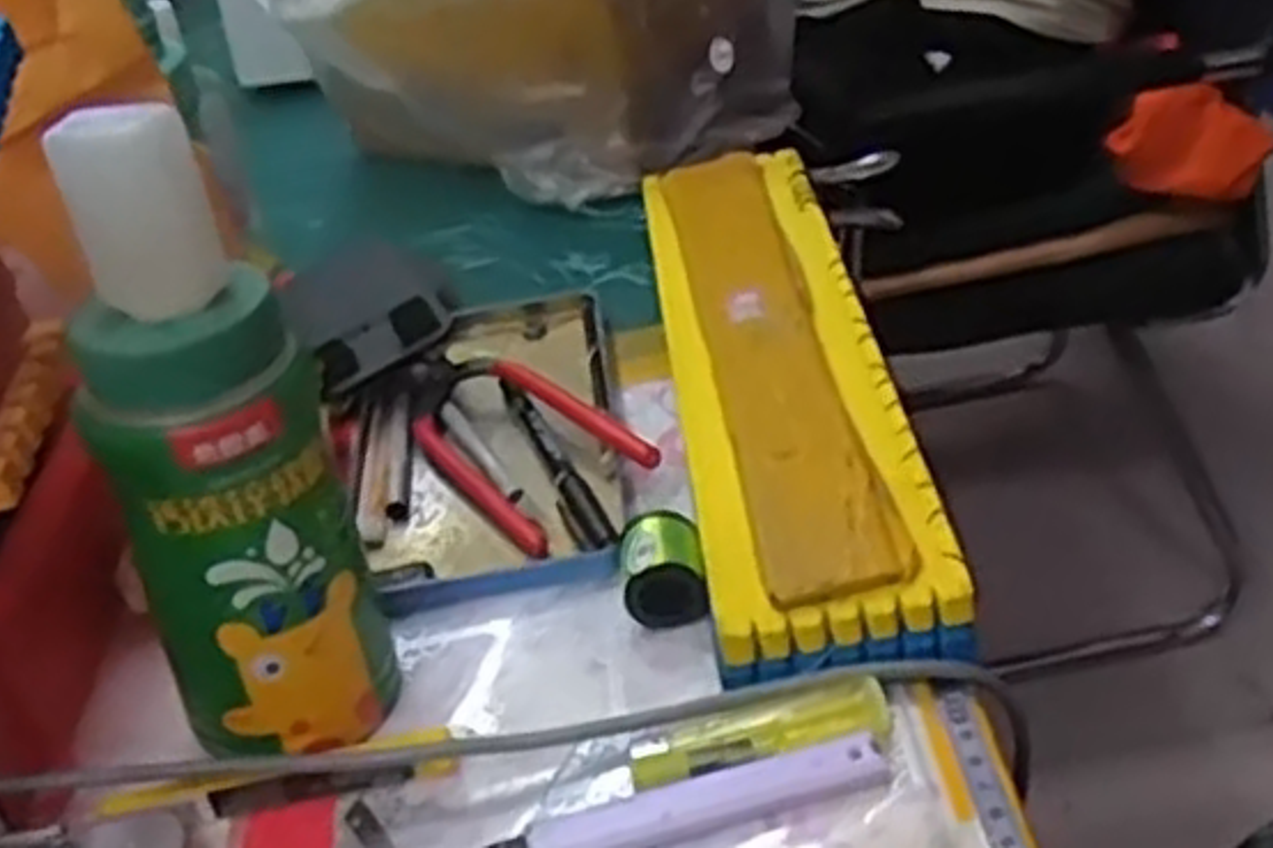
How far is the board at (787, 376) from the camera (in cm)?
55.5
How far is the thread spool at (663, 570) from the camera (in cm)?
46.6
